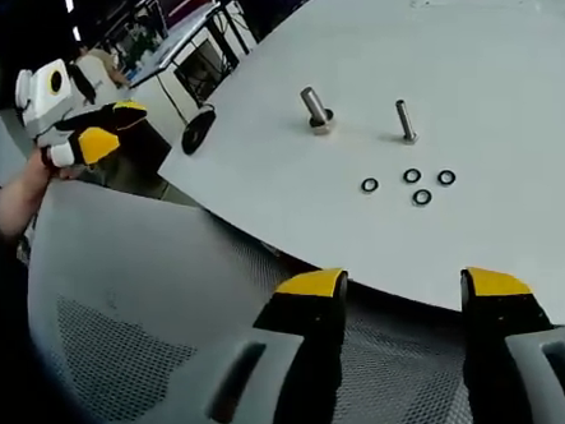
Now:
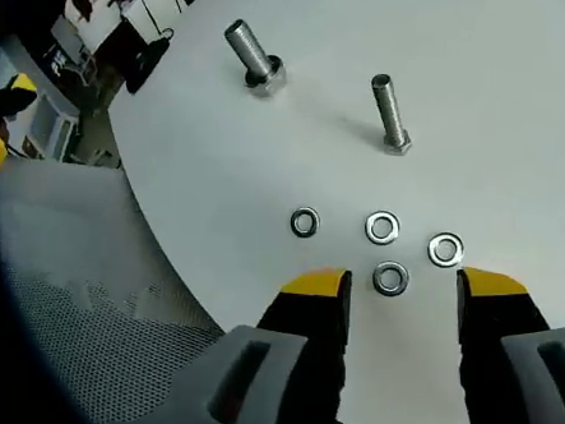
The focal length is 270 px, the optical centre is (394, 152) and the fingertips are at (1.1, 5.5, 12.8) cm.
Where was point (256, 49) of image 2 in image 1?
[319, 104]
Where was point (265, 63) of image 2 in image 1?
[324, 113]
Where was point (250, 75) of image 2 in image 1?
[314, 121]
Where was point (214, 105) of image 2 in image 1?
[285, 144]
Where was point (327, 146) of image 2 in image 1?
[372, 148]
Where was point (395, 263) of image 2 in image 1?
[422, 189]
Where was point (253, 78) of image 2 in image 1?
[317, 122]
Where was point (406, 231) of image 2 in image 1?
[426, 174]
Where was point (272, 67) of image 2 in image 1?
[328, 115]
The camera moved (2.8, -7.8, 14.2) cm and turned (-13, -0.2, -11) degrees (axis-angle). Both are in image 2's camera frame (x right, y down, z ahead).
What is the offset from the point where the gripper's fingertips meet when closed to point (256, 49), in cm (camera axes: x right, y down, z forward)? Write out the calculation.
In image 1: (319, 104)
Lens distortion: too large to triangulate
Depth ≈ 17.3 cm
Right of the camera ≈ -10.3 cm
Down from the camera ≈ -7.8 cm
From the fingertips = (right, down, depth) − fingertips = (-10.3, -7.8, 17.3) − (1.1, 5.5, 12.8) = (-11.4, -13.3, 4.5) cm
If I closed now, would that point be between the fingertips? no
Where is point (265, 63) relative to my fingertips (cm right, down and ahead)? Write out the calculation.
In image 1: (324, 113)
Lens distortion: too large to triangulate
Depth ≈ 18.7 cm
Right of the camera ≈ -10.1 cm
Down from the camera ≈ -7.1 cm
From the fingertips = (right, down, depth) − fingertips = (-10.1, -7.1, 18.7) − (1.1, 5.5, 12.8) = (-11.2, -12.6, 5.9) cm
If I closed now, would that point be between the fingertips? no
